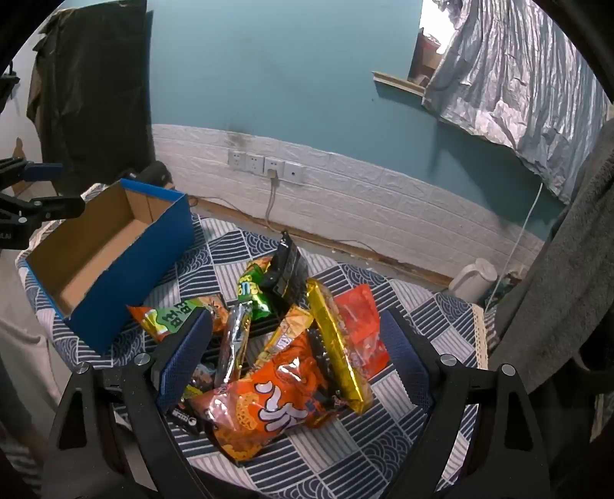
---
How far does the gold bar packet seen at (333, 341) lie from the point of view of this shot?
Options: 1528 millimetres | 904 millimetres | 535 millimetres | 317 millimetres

317 millimetres

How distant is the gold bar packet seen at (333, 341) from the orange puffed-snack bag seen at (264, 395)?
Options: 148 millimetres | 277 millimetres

148 millimetres

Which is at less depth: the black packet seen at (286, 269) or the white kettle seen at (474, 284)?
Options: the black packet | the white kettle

the black packet

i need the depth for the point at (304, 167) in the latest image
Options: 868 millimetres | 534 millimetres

868 millimetres

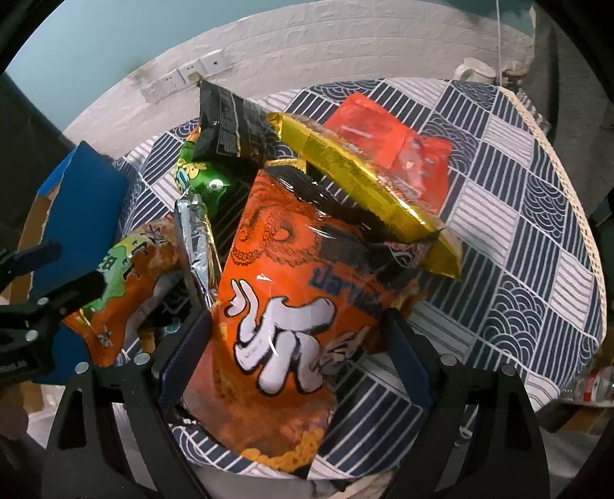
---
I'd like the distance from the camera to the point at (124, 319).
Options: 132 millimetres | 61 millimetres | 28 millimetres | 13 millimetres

132 millimetres

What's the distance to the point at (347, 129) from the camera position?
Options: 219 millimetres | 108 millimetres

219 millimetres

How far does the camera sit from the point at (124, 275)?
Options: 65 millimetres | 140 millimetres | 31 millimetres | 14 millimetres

140 millimetres

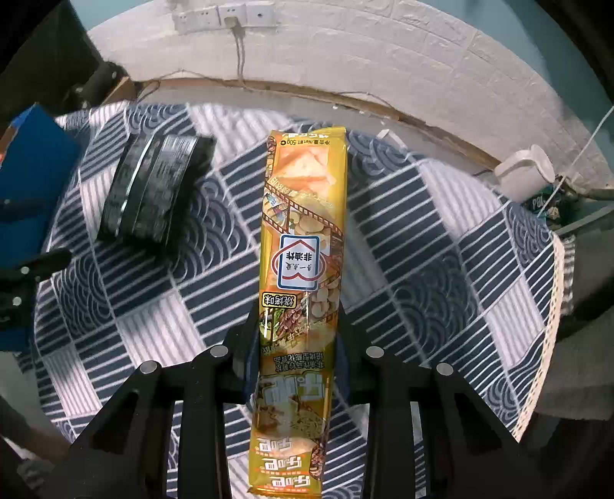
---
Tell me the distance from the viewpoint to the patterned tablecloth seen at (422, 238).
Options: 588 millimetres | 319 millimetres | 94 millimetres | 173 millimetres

173 millimetres

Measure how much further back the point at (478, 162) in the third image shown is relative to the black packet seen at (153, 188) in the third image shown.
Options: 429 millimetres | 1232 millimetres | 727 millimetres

429 millimetres

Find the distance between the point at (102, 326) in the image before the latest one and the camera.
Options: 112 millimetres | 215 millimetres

112 millimetres

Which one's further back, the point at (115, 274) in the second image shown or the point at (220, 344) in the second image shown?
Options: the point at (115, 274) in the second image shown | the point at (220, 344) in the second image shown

the point at (115, 274) in the second image shown

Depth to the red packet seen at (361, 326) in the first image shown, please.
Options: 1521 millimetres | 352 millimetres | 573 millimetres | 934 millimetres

352 millimetres

